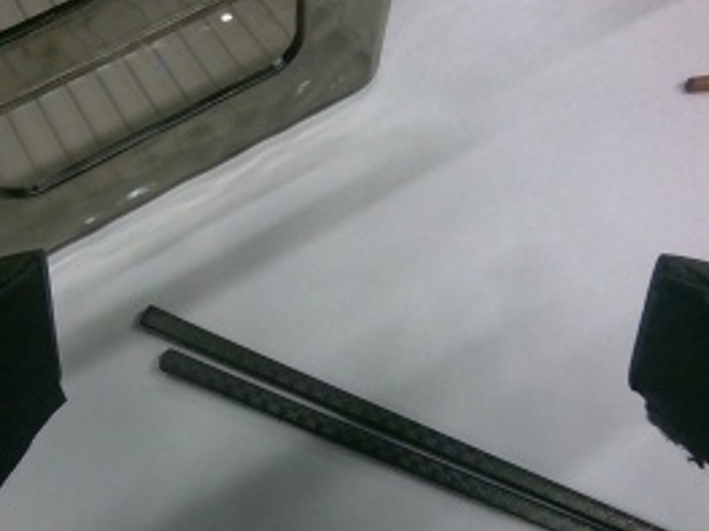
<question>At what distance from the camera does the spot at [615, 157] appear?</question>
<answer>190 millimeters.</answer>
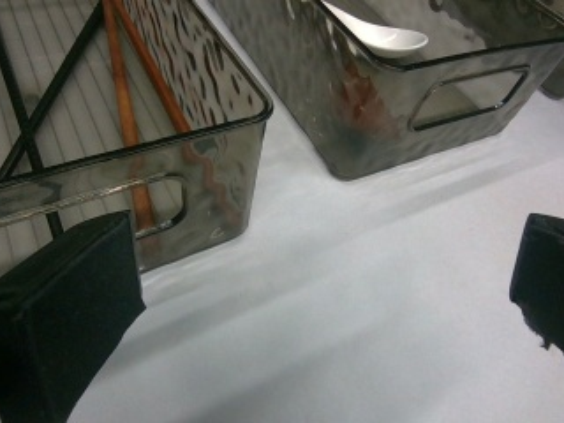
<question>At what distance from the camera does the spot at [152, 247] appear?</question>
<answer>157 millimeters.</answer>
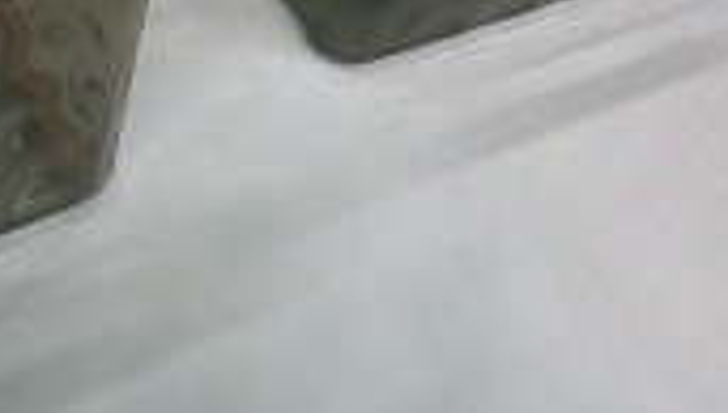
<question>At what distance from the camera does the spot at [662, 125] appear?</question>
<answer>246 millimeters.</answer>
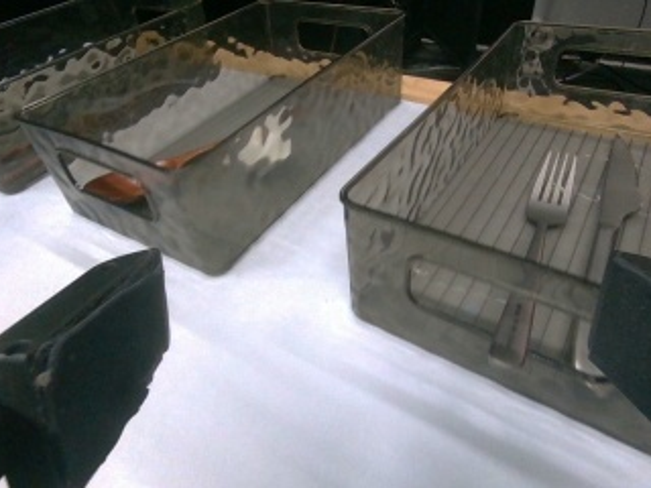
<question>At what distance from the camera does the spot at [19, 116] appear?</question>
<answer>275 millimeters.</answer>
